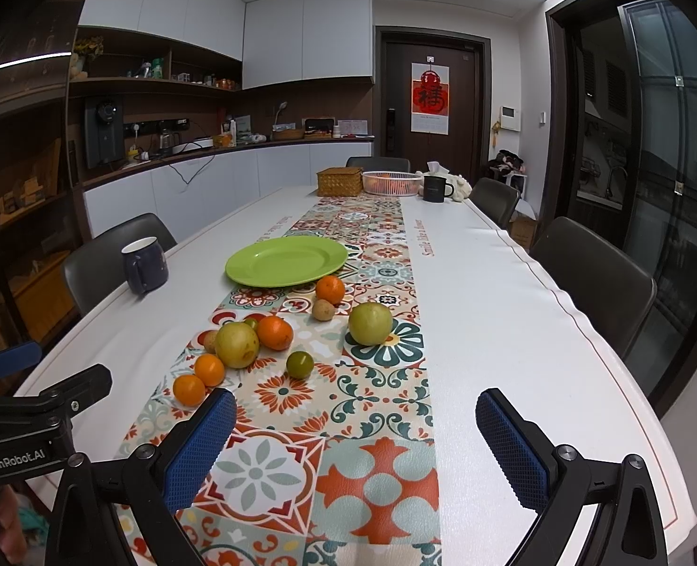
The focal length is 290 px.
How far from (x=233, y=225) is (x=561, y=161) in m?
2.01

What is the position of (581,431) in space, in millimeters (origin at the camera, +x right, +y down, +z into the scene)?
(232, 143, 190)

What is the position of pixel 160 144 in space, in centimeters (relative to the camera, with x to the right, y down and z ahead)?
(-120.3, -90.8, 142.1)

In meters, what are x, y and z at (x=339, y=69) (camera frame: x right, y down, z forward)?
(-0.075, -1.564, 1.710)

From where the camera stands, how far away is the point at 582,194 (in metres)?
1.59

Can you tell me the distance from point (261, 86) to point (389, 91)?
108.0 cm

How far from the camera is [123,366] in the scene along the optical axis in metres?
0.28

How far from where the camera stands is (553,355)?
29.3 cm

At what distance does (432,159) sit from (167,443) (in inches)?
106.68

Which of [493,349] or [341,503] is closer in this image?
[341,503]

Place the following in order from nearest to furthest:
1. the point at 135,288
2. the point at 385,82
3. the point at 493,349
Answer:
the point at 493,349 < the point at 135,288 < the point at 385,82

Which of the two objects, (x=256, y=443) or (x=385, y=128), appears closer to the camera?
(x=256, y=443)

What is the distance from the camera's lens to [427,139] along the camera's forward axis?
229.7 cm

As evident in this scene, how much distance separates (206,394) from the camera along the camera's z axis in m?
0.25

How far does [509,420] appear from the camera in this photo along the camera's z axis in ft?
0.26

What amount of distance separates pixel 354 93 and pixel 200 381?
2.44 metres

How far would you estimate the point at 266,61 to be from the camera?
170.6 cm

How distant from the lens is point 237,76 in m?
1.88

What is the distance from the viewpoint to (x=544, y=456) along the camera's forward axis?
57mm

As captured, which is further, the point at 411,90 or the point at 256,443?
the point at 411,90

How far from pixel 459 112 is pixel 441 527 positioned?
108.81 inches

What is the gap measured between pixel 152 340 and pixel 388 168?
1461mm

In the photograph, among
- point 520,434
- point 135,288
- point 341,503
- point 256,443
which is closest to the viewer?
point 520,434
